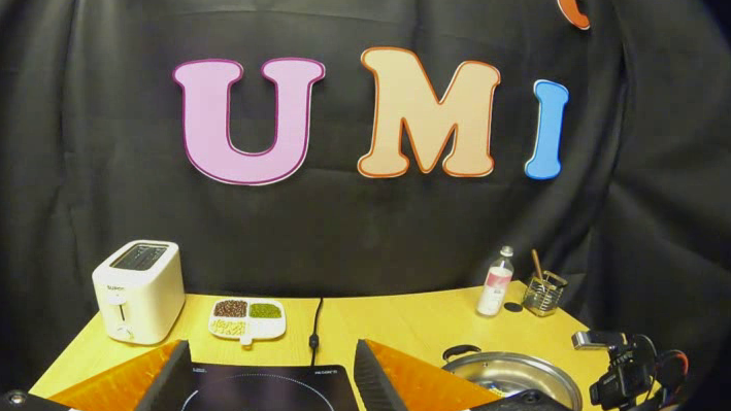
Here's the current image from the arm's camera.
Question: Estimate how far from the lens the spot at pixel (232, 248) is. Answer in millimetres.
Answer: 666 millimetres.

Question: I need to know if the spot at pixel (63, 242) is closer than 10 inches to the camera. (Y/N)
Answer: N.

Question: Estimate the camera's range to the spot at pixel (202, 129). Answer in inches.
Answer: 22.9 inches.

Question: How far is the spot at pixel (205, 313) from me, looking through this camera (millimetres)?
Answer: 597 millimetres.

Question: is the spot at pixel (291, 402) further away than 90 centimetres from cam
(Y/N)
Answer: N.

